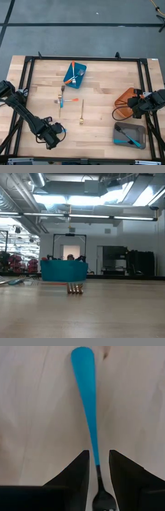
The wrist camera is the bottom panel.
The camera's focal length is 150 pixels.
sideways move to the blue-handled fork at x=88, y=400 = 0.007m to the left.
